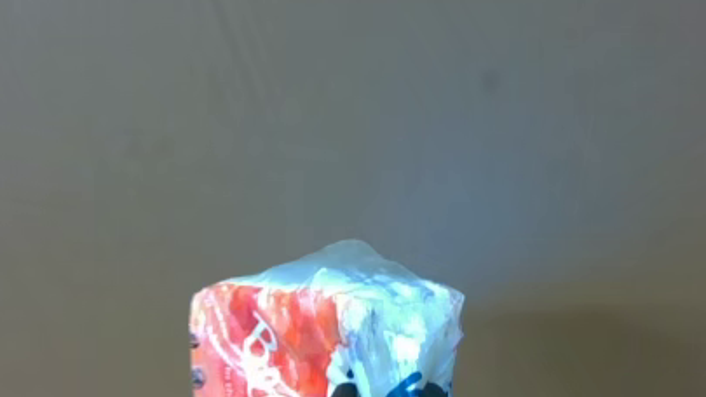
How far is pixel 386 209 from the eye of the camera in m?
0.21

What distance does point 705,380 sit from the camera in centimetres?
21.2

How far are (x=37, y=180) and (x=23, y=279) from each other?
0.185 feet

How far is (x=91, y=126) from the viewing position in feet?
0.75

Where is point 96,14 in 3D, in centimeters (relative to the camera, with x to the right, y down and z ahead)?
(-9.1, -6.6, 20.8)

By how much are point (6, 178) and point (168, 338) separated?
0.321ft

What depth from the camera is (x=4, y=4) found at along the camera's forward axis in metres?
0.21

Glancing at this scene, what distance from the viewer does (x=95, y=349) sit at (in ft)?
0.93

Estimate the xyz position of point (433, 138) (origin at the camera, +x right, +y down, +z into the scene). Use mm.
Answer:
(29, -21, 198)

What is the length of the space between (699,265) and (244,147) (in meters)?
0.17

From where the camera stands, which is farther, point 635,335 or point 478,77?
point 635,335

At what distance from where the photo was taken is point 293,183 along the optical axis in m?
0.22

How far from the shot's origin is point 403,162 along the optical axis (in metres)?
0.20

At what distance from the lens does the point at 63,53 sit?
217 millimetres

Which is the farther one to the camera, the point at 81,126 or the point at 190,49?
the point at 81,126

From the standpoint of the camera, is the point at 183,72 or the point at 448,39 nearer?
the point at 448,39

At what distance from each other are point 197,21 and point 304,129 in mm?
52

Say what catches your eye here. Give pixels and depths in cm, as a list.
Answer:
- red-and-white crinkled plastic packet (297, 366): 10.1 cm
